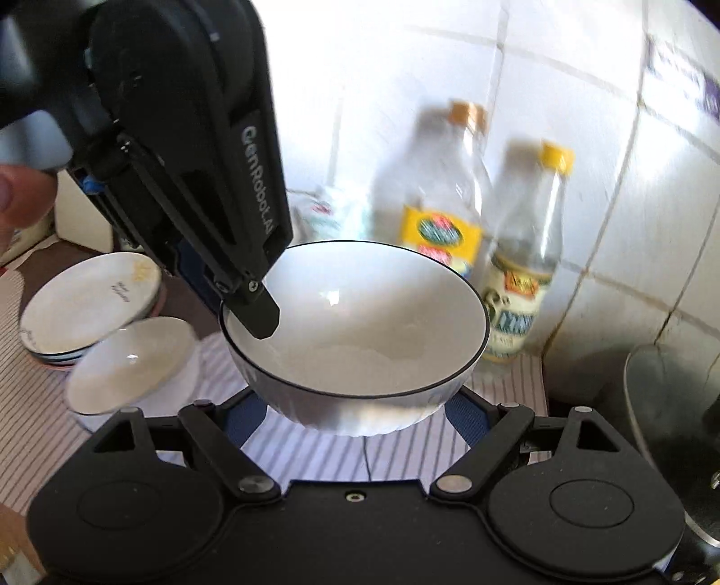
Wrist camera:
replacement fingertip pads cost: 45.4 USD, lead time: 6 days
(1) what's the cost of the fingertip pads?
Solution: 45.4 USD
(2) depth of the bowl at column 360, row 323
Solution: That's 15.7 centimetres.
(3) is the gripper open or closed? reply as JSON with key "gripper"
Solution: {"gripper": "open"}
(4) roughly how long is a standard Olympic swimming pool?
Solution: 50 metres
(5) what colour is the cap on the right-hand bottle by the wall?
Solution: The cap is yellow.
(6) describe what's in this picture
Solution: A black gripper and a white bowl with a dark rim are in front of a striped surface, with more dishes on the left and two bottles against a white tiled wall.
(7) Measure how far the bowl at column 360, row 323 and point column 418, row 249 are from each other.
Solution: Roughly 15.1 centimetres.
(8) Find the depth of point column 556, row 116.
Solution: Around 23.3 centimetres.
